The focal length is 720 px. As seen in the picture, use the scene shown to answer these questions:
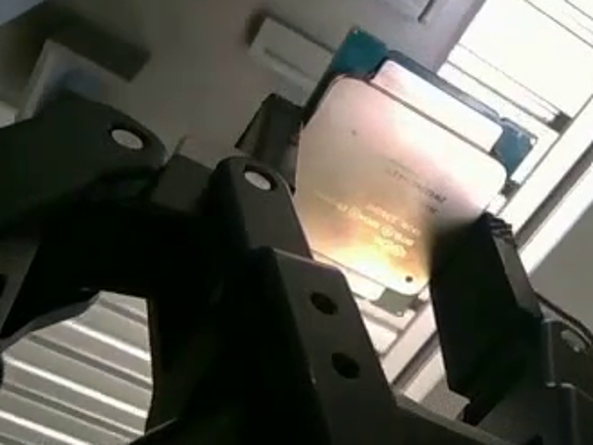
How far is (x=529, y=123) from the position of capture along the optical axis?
12.64 inches

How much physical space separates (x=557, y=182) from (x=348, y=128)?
0.238m

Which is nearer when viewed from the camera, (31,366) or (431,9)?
(431,9)

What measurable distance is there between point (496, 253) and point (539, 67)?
0.205m

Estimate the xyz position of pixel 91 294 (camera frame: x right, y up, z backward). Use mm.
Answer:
(-29, -10, -104)

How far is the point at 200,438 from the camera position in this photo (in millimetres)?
75

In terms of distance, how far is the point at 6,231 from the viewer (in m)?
0.083

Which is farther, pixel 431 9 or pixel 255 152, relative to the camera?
pixel 431 9

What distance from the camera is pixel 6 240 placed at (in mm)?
85

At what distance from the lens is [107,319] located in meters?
0.382

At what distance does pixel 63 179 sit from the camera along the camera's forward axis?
0.302 ft

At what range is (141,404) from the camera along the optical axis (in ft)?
1.348

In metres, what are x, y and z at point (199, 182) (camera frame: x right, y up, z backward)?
(-0.015, 0.006, -0.111)

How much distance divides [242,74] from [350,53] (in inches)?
7.05

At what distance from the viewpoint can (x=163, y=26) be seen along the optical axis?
0.298 meters

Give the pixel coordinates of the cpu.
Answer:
(388, 190)

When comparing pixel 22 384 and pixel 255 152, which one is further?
pixel 22 384

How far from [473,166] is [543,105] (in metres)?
0.201
